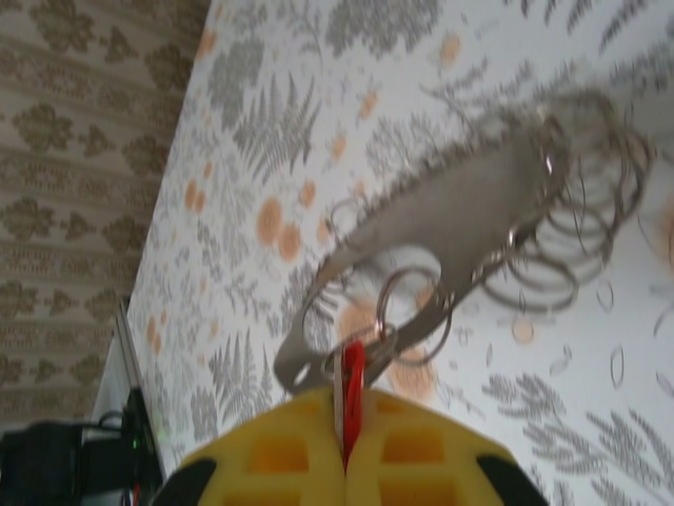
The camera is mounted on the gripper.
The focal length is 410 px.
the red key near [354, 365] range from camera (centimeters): 8.0
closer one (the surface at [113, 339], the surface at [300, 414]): surface at [300, 414]
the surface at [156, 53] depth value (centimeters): 60.8
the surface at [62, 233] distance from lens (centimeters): 64.8
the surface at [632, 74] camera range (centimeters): 14.8
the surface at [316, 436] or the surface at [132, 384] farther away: surface at [132, 384]
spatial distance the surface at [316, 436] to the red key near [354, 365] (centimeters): 1.5
